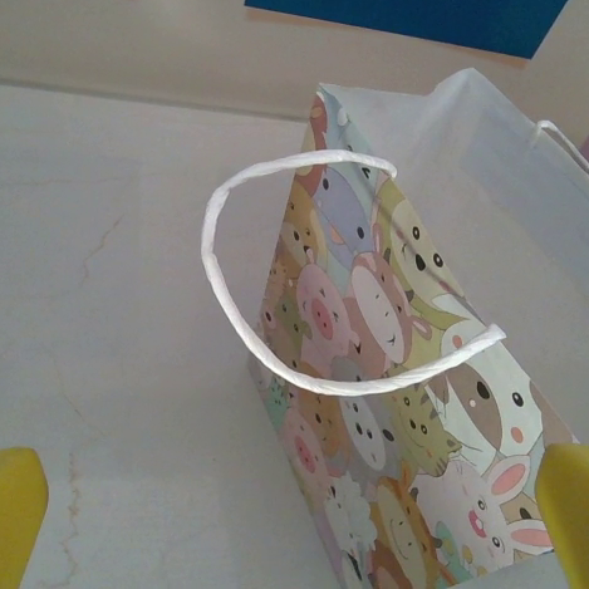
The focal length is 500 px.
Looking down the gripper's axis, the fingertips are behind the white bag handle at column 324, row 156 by 150 millimetres.
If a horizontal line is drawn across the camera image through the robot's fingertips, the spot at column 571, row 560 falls below it.
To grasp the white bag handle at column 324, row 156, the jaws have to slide right.
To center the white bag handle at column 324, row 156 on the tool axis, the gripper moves 16 millimetres right and 30 millimetres up.
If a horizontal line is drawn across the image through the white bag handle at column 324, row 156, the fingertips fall below it.
